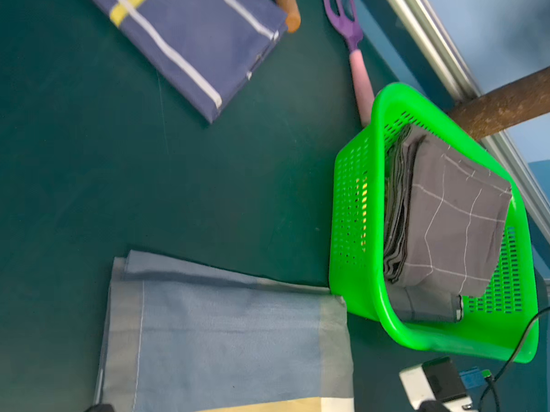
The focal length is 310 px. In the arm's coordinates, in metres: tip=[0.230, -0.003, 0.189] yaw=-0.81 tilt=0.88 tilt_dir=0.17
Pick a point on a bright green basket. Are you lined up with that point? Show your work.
Bright green basket: at (355, 201)
Going straight down, the gripper lands at: (147, 334)
Offset right in the image ≈ 0.179 m
Offset up in the image ≈ 0.111 m
Image right, in the arm's axes = (cos(yaw), sin(yaw)) = (cos(-0.81), sin(-0.81)) = (0.689, -0.724)
Image up, in the arm's axes = (-sin(yaw), cos(yaw)) = (0.724, 0.689)
Move = offset right × image right + offset up × image up = 0.179 × (0.689, -0.724) + 0.111 × (0.724, 0.689) = (0.204, -0.053) m
New position = tip + move = (0.230, -0.003) + (0.204, -0.053) = (0.434, -0.056) m
Distance to move = √(0.204² + (-0.053)²) = 0.211 m
Lined up (within 0.02 m)? 0.211 ≥ 0.02, so no
